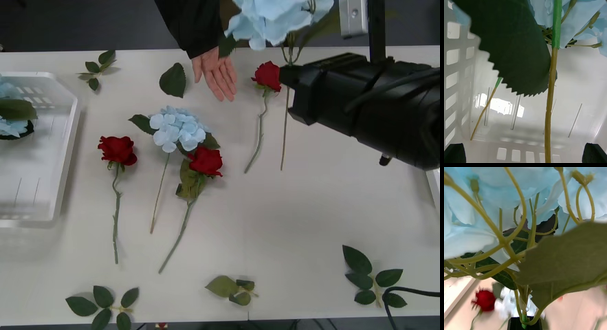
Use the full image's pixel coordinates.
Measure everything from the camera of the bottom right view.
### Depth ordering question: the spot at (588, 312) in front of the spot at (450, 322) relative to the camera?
yes

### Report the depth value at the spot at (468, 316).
52.9 cm

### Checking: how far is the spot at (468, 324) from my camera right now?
50.7 cm

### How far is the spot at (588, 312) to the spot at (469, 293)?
47.2 cm

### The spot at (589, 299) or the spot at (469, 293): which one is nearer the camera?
the spot at (589, 299)

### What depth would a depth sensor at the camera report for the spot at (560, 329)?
40.0 cm

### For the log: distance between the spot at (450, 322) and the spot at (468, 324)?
9.4 cm

